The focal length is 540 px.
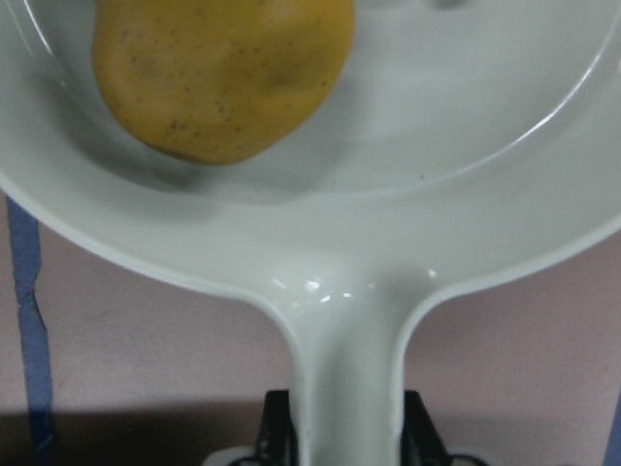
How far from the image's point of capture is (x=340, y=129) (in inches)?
7.43

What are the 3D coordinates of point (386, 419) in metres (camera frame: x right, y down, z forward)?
(0.019, 0.047, 0.137)

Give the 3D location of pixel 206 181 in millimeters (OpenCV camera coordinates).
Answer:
(-35, -18, 184)

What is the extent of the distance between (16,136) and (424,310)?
12.2 cm

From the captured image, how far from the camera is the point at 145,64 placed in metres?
0.127

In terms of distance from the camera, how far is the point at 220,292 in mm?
145

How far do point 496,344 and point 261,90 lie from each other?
0.144 meters

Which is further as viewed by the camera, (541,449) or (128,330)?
(541,449)

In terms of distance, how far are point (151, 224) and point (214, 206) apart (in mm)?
25

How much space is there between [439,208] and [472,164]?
0.023 m

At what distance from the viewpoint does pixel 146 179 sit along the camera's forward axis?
0.579ft

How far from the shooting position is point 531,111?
0.617ft

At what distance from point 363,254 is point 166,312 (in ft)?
0.279

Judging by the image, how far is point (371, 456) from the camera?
0.136 meters

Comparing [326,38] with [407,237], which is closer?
[326,38]

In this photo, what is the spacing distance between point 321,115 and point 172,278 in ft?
0.263

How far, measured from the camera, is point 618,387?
0.732 feet

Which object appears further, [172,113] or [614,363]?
[614,363]

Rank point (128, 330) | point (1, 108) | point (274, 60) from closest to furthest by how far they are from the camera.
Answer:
point (274, 60) → point (1, 108) → point (128, 330)

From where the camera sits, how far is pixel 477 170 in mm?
189

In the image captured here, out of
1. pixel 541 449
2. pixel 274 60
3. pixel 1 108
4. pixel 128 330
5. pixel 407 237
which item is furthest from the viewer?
pixel 541 449

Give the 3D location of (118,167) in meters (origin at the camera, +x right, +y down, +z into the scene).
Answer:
(-0.062, -0.021, 0.173)

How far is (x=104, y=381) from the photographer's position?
0.692 feet
